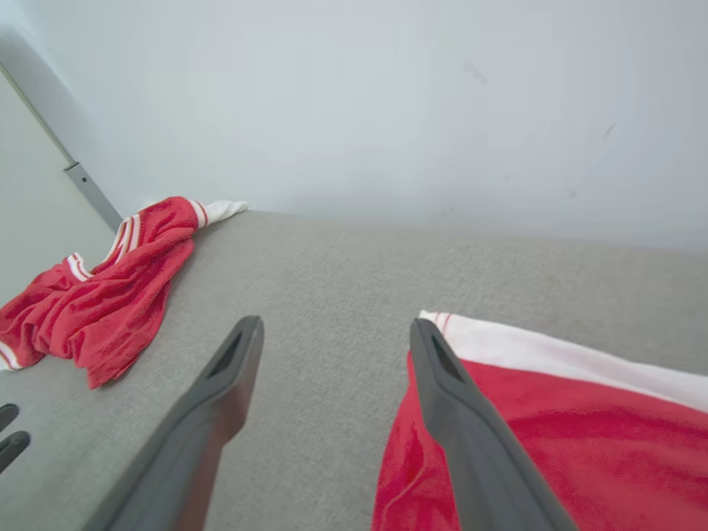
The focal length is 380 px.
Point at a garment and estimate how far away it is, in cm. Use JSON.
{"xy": [85, 313], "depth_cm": 35.0}
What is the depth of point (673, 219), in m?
0.475
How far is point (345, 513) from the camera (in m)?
0.201
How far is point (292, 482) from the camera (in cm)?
22.0
